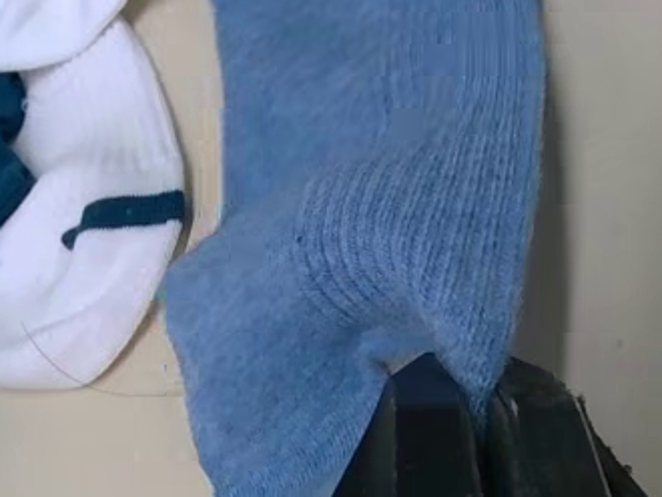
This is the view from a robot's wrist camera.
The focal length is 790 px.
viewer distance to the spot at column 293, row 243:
113 millimeters
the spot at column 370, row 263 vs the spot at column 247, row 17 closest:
the spot at column 370, row 263
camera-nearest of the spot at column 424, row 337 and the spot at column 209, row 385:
the spot at column 424, row 337
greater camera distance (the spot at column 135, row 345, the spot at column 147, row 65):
the spot at column 147, row 65
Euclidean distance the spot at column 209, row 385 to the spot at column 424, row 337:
44 millimeters
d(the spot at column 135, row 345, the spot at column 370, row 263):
83 millimeters
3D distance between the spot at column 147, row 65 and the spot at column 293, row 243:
122 millimeters
